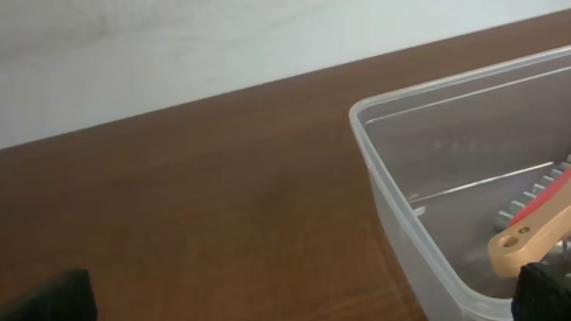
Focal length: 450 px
**Question:** Does point (78, 86) fall at a range of less than 30 cm from the camera?
**Answer:** No.

**Question:** does point (146, 73) sit further than 140 cm away from the lens
**Answer:** No.

**Question:** Does point (265, 14) or point (215, 212) sit farther from the camera?
**Answer:** Point (265, 14).

**Question:** Does point (111, 320) lie farther from the camera than point (141, 189)?
**Answer:** No.

**Question:** Need depth of point (6, 153) from the camera.
**Answer:** ~61.4 cm.

**Question:** If you stretched a string from point (141, 189) straight to point (78, 86), how long would it be?
**Answer:** ~22.4 cm.

